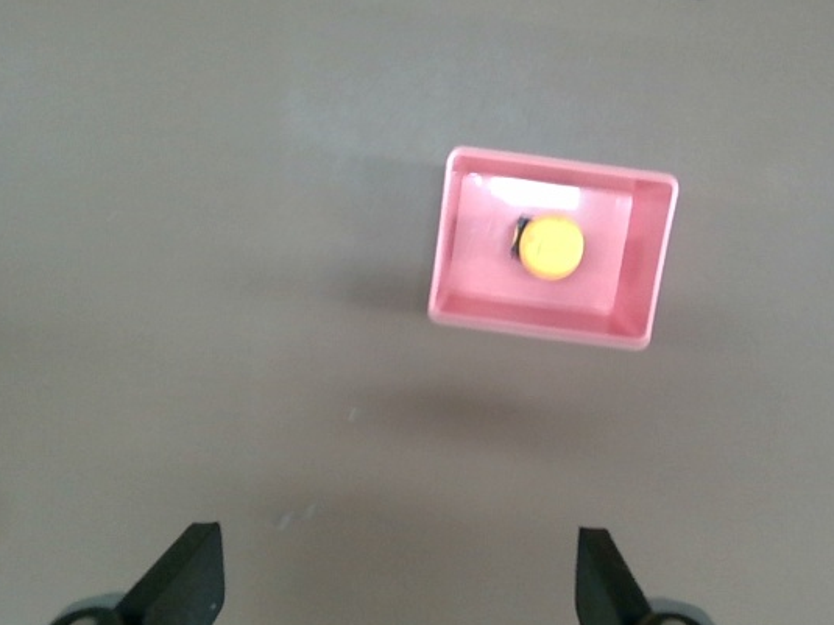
Q: Confirm or deny: the yellow button is wider than 0.62 in. Answer yes or no.
A: yes
Q: Work out which of the yellow button and the pink box is closer to the camera.
A: the yellow button
